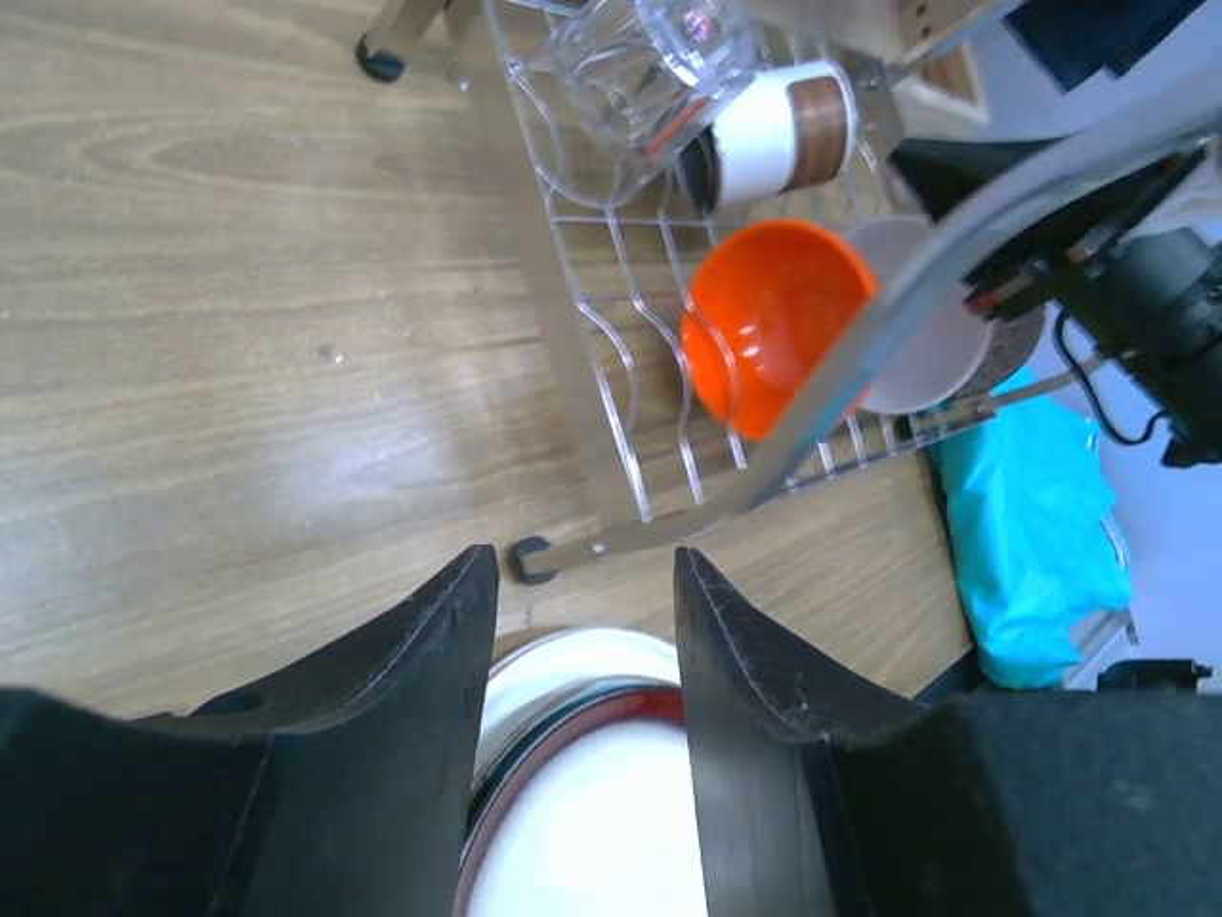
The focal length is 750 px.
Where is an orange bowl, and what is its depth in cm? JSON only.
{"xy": [778, 291], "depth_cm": 38.9}
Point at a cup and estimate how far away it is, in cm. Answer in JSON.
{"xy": [783, 138], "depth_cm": 40.1}
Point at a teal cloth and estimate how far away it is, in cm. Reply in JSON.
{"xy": [1041, 554], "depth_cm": 66.3}
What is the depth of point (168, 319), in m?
0.291
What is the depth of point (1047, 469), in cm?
71.2
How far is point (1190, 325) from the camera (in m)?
0.308
